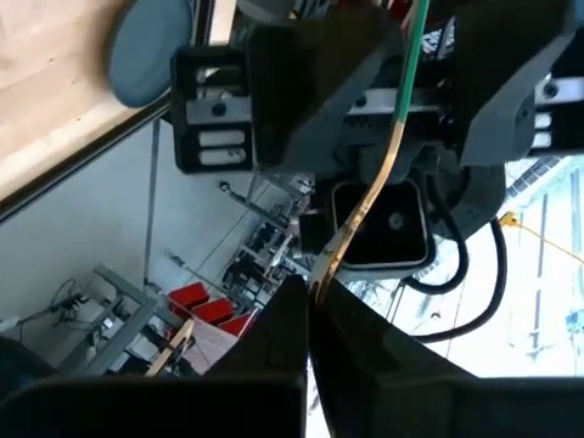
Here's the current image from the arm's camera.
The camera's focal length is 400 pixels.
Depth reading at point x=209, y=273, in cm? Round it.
507 cm
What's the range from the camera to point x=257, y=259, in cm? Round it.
558 cm
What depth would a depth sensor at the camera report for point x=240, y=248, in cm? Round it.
568 cm
